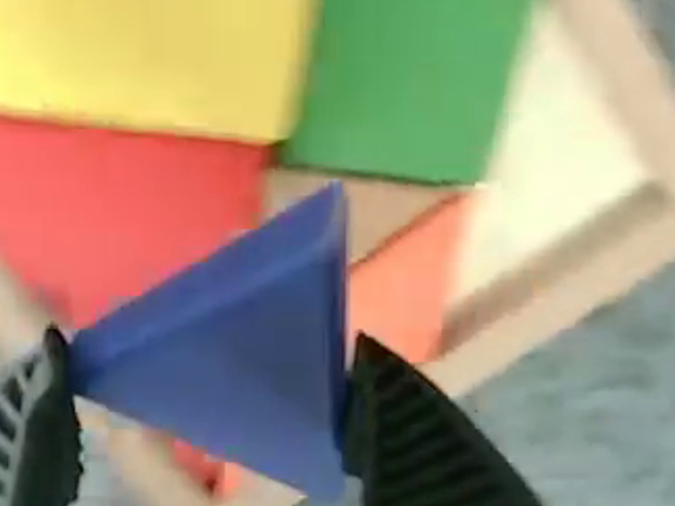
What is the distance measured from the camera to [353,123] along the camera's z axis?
17.1cm

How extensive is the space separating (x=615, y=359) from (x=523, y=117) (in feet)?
0.166

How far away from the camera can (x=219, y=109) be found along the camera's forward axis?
16.4cm

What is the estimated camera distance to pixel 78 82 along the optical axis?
160 millimetres

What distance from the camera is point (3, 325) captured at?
177 mm

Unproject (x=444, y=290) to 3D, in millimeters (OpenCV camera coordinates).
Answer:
(20, 7, 181)

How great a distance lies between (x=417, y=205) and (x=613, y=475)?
72 mm

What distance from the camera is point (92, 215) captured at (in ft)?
0.555

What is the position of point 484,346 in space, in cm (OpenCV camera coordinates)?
(2.8, 1.8, 18.5)

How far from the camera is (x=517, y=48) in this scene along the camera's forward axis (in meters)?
0.170

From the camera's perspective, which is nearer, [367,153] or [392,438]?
[392,438]

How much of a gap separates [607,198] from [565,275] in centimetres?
1.6

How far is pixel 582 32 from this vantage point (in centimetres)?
17.3

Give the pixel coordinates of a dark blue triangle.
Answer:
[240, 346]

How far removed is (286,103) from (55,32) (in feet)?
0.137

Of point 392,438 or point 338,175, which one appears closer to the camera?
point 392,438

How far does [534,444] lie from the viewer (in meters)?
0.197

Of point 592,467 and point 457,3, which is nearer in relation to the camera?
point 457,3
